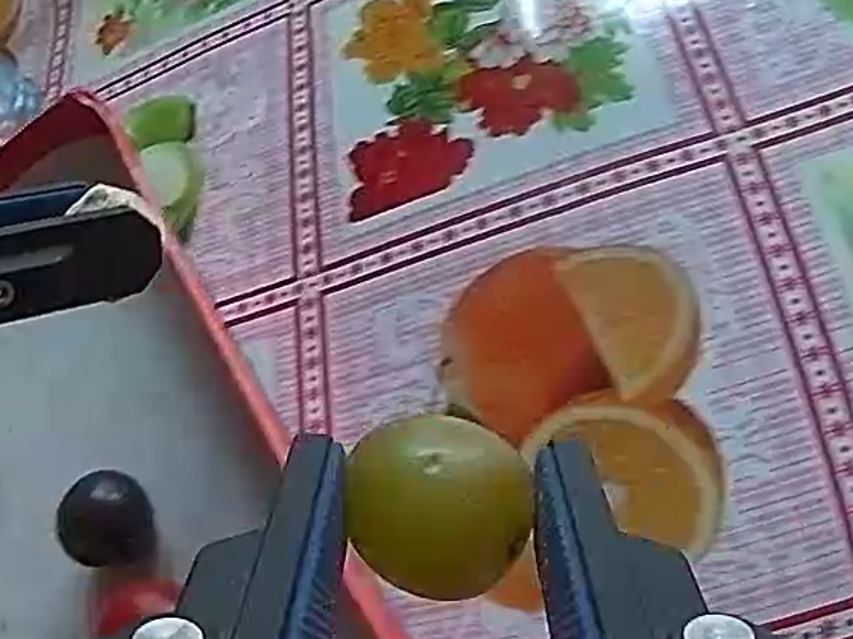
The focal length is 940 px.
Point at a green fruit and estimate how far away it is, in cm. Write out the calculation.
Location: (437, 503)
Edges: (438, 413), (438, 600)
Size in pixels = 600 - 413 = 187 px
True size: about 2.5 cm
Depth = focal length * true size / size in pixels = 940 * 2.5 / 187 = 12.6 cm
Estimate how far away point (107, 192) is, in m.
0.205
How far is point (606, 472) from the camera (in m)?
0.202
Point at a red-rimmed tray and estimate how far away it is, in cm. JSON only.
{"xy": [143, 386], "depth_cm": 26.9}
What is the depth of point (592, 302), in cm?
22.6
